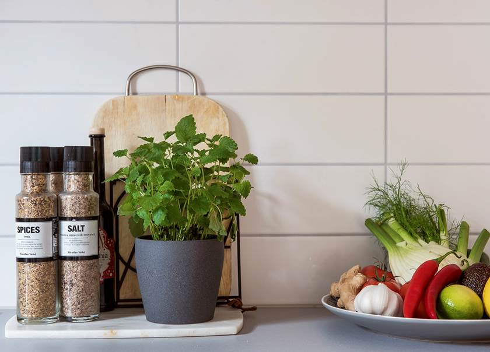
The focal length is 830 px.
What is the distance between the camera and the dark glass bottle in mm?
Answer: 1185 millimetres
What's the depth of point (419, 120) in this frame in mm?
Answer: 1289 millimetres
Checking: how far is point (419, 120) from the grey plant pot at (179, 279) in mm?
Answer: 470 millimetres
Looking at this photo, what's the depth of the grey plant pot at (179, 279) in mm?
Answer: 1079 millimetres
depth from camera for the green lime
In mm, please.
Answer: 1027 millimetres
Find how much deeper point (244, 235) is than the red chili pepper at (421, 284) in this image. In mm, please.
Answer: 229 millimetres
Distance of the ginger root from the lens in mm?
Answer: 1124 millimetres
